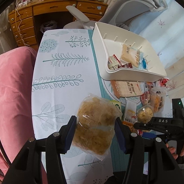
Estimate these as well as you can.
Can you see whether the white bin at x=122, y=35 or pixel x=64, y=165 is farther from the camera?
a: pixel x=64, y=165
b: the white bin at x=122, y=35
b
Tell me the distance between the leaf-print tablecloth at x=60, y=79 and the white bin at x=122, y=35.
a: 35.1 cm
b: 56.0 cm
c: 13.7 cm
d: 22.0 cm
a
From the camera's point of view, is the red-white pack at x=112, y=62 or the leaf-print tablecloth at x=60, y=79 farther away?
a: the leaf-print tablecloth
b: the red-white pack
b
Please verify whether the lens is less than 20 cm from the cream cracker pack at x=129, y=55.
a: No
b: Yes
a
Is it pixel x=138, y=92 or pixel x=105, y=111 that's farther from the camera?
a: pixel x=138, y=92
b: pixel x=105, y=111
a
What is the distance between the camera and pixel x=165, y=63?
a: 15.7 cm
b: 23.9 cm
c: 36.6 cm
c
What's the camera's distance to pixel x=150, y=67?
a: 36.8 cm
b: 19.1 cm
a
